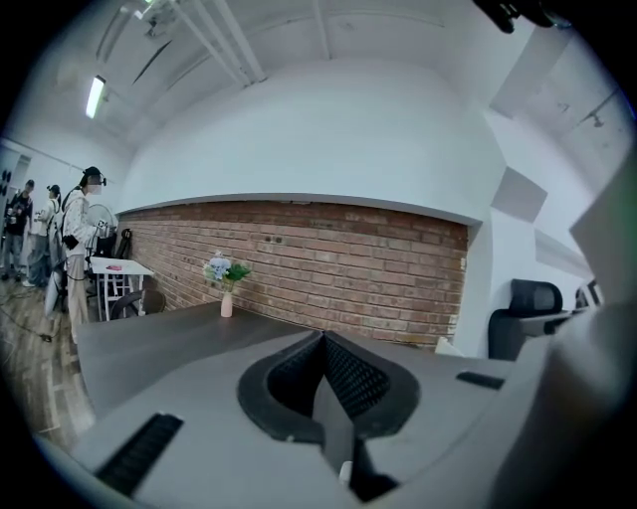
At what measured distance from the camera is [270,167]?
2.472 feet

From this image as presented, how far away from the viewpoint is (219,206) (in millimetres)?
978

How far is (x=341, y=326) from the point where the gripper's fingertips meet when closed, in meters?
0.713

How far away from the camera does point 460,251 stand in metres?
0.649

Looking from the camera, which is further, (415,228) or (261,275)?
(261,275)

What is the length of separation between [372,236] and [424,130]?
70.5cm

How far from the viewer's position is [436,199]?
0.573m

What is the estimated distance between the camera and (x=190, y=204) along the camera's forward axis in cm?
106.3

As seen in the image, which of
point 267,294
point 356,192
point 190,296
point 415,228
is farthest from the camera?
point 190,296

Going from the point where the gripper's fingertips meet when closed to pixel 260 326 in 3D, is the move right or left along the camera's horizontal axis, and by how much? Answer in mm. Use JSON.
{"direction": "left", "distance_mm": 303}

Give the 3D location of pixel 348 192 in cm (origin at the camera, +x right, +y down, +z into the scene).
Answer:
(13.0, -28.6, 65.5)

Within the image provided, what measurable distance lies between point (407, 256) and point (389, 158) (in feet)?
1.661

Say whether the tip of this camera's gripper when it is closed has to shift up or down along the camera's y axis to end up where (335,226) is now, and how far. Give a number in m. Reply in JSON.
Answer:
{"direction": "up", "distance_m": 0.205}

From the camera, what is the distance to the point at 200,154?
92.7 cm

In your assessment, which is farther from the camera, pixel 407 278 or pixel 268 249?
pixel 268 249

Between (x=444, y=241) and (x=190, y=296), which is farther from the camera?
(x=190, y=296)

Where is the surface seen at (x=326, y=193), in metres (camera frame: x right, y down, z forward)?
(0.030, -0.287, 0.675)

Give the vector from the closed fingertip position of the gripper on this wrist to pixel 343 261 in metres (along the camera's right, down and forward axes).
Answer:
(0.112, -0.013, 0.659)

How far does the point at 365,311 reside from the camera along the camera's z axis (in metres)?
0.723

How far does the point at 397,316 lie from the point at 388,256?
1.027ft

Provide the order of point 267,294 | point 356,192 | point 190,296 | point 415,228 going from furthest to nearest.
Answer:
1. point 190,296
2. point 267,294
3. point 415,228
4. point 356,192

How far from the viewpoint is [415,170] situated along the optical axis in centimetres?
60.2

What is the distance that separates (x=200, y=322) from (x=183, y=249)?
88.0cm

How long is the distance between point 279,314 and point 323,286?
1.015 ft

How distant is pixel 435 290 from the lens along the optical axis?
0.662 meters

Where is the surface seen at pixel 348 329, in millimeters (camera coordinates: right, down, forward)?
(147, 394, 728)

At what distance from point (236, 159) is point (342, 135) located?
27.17 inches
